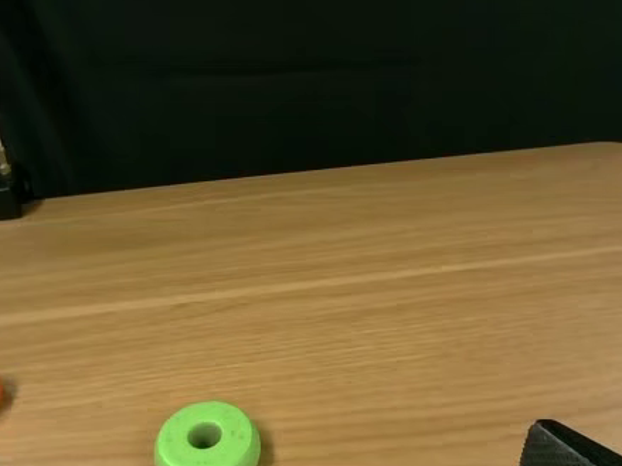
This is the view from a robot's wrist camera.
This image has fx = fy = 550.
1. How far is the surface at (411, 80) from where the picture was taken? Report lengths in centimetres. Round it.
72 centimetres
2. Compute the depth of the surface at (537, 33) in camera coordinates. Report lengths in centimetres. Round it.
71 centimetres
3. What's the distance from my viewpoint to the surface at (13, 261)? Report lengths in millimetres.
468 millimetres
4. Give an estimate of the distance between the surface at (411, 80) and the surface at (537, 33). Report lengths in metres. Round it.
0.16 metres
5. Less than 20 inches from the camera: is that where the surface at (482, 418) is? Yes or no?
yes
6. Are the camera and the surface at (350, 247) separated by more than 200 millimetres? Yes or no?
yes
